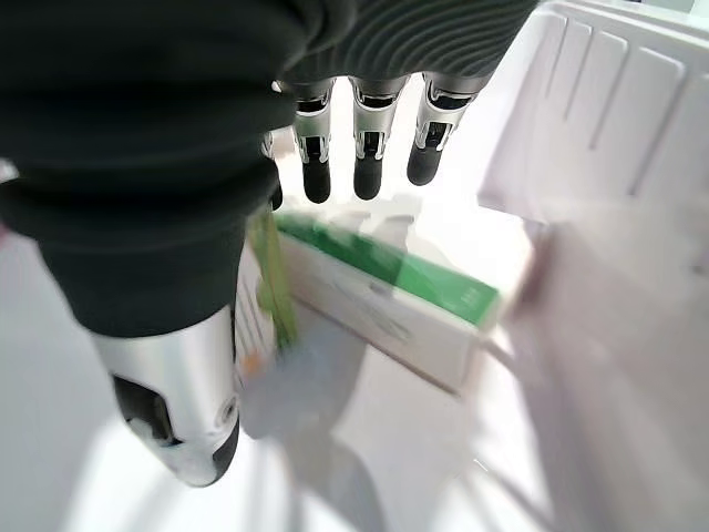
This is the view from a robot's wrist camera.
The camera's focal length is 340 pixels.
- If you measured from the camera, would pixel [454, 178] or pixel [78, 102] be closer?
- pixel [78, 102]
